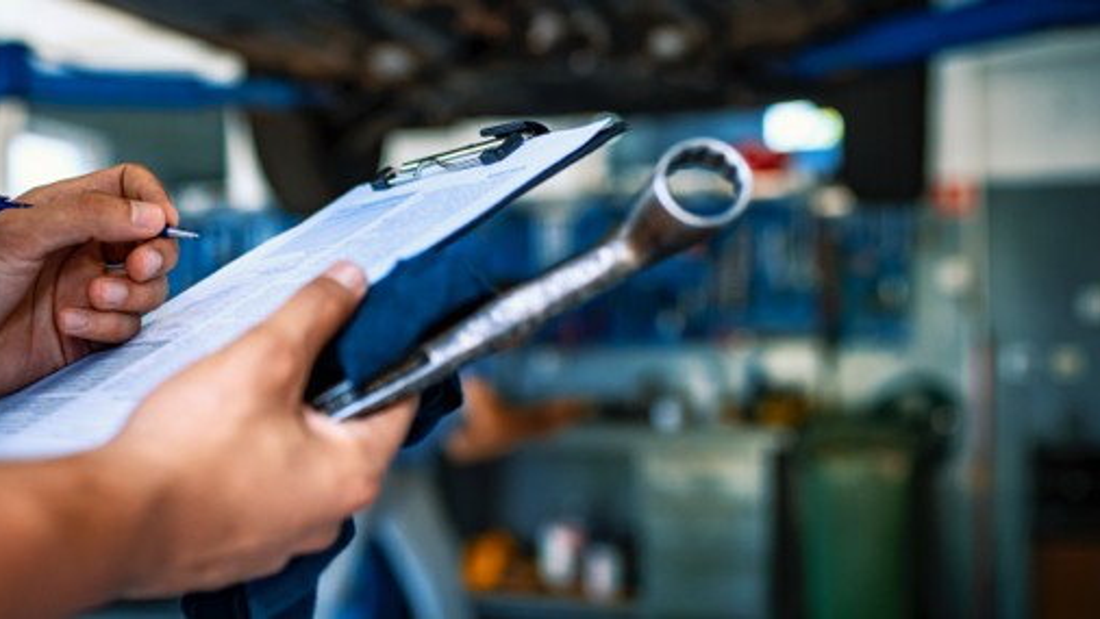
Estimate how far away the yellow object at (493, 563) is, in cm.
635.2
